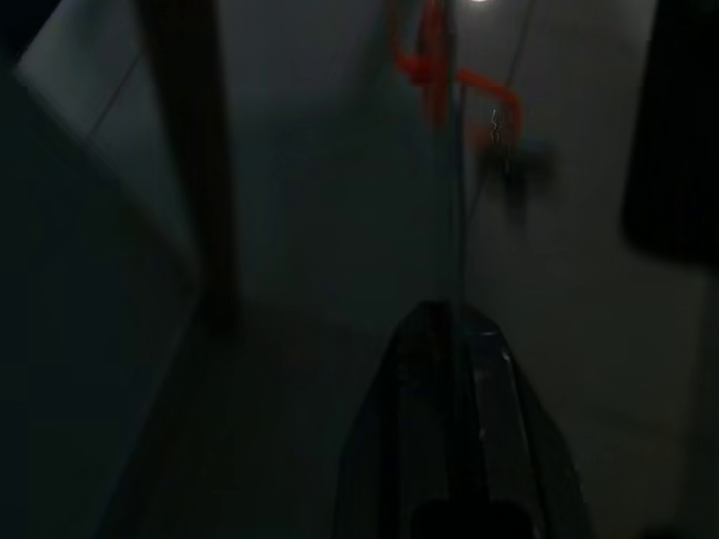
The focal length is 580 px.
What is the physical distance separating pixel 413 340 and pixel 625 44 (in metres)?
0.939

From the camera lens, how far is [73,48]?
0.941 metres

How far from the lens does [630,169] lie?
0.798m

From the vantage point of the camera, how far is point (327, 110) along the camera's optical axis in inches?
33.85

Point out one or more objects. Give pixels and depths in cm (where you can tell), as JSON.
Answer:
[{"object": "orange lanyard", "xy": [433, 38]}, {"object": "metal keys", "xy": [514, 165], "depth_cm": 81.1}]

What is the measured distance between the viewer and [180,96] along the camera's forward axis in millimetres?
425

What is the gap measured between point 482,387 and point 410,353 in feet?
0.038

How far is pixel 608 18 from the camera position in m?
0.873

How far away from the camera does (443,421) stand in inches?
2.99

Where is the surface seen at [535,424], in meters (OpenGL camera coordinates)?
(0.025, -0.022, -0.081)

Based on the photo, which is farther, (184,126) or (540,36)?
(540,36)

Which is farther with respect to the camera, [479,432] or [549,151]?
[549,151]

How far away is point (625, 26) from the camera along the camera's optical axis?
2.839ft

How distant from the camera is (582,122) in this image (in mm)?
824

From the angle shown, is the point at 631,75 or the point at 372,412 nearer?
the point at 372,412

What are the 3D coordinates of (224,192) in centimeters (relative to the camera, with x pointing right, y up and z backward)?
(-12.4, 7.1, -54.5)

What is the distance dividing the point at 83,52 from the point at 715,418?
3.494 ft

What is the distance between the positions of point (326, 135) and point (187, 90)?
1.428ft
